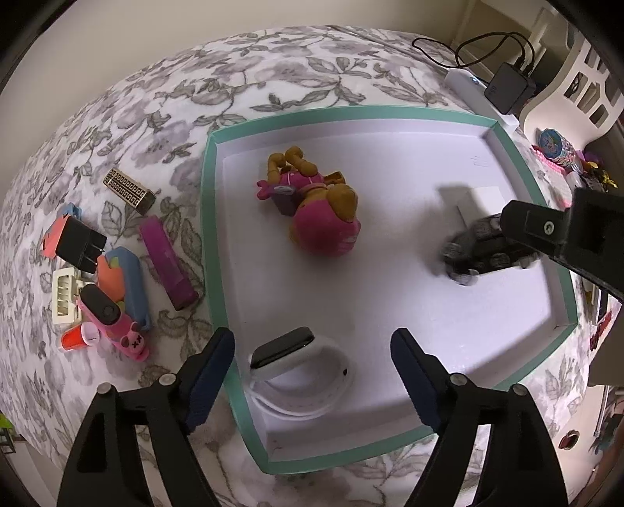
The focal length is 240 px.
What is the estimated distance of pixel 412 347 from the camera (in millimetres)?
89

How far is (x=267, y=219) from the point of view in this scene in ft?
0.537

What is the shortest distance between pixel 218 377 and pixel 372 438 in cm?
10.5

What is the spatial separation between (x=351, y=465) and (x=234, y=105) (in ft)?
1.090

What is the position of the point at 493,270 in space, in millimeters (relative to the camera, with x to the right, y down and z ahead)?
(111, 1, 115)

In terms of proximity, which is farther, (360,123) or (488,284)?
(360,123)

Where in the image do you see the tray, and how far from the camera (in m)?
(208,250), 0.133 m

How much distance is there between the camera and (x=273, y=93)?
201 mm

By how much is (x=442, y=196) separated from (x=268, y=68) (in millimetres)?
253

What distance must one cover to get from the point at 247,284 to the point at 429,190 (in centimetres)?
15.8

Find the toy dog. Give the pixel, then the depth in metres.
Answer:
(320, 213), 0.123 metres

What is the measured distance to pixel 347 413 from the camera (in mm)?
133

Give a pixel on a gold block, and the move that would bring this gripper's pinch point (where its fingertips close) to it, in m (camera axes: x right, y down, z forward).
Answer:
[129, 191], offset (-0.161, -0.103, 0.029)

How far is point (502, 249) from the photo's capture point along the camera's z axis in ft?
0.355

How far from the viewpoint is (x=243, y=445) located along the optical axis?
12.7 centimetres

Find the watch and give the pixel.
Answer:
(298, 369)

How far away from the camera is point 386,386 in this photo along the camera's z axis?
0.137 metres

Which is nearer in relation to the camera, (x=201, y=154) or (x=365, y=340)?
(x=365, y=340)

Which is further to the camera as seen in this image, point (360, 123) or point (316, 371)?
point (360, 123)

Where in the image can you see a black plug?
(80, 244)

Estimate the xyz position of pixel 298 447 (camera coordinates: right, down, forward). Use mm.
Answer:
(-9, 117, 125)

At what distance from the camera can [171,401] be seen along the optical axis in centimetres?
6.1

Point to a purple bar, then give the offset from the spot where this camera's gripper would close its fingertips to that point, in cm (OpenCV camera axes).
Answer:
(168, 267), offset (-10.2, -3.5, 1.9)
